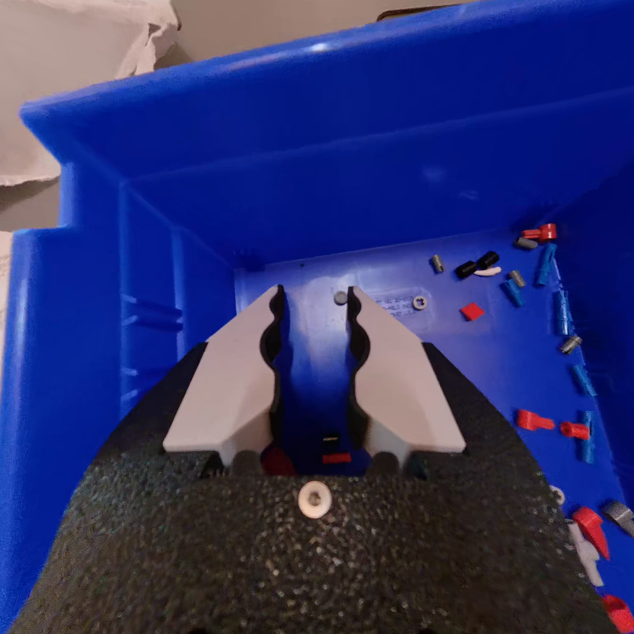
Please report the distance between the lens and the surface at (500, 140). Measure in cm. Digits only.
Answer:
9.4
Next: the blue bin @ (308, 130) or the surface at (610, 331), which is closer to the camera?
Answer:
blue bin @ (308, 130)
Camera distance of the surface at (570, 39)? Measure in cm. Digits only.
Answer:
6.6
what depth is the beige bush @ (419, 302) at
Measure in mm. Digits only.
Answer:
151
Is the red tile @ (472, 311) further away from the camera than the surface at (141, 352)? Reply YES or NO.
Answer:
YES
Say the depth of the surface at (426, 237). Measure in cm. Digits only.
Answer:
15.4
